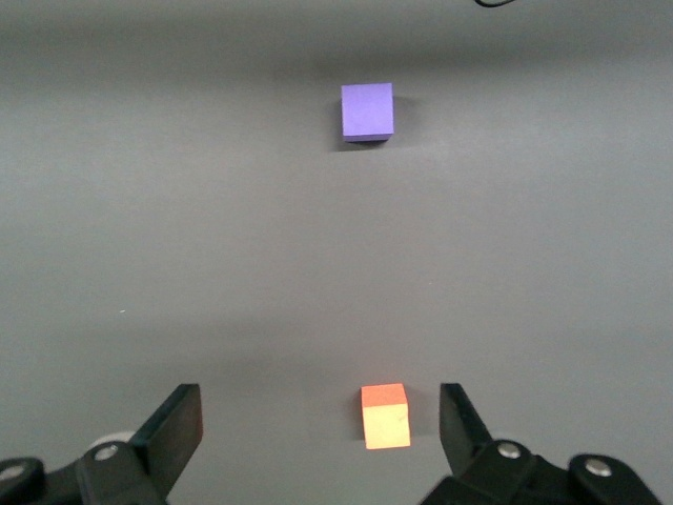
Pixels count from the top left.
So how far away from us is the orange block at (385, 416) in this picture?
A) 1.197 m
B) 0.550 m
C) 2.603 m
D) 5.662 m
B) 0.550 m
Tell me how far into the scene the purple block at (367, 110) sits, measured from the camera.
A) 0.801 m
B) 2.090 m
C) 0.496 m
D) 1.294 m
C) 0.496 m
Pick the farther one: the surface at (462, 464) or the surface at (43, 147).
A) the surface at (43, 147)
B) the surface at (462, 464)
A) the surface at (43, 147)
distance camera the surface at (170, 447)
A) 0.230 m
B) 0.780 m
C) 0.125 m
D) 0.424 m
C) 0.125 m
